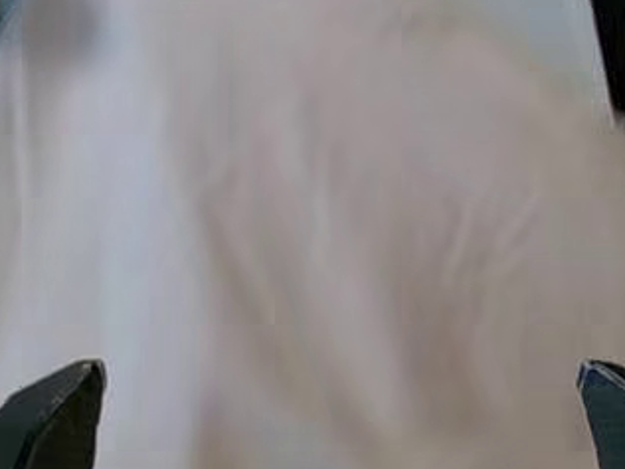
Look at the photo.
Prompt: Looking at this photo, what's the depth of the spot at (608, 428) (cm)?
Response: 10.4 cm.

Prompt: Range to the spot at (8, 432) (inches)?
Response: 3.4 in.

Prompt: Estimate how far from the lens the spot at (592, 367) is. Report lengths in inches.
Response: 4.3 in.

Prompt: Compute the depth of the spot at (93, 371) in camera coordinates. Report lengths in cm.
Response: 10.4 cm.

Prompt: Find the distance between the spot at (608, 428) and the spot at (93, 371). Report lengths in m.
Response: 0.068 m.

